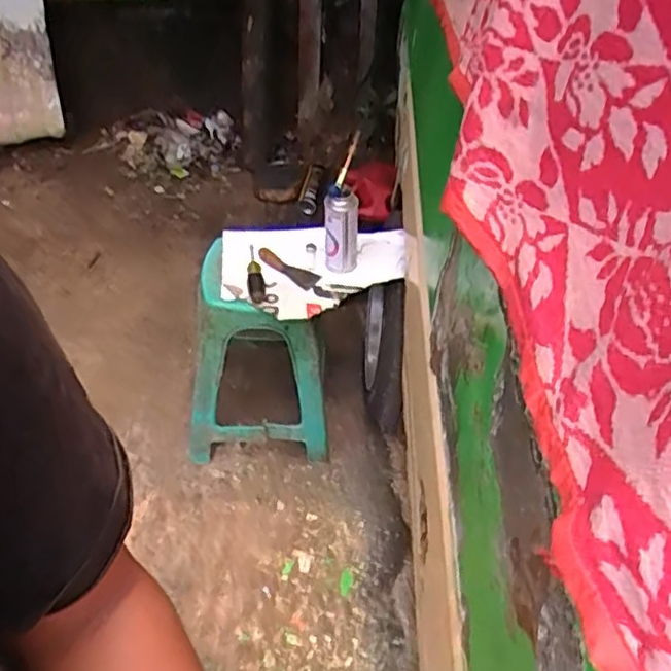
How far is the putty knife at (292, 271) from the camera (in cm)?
143.3
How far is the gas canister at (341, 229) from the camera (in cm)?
138.8
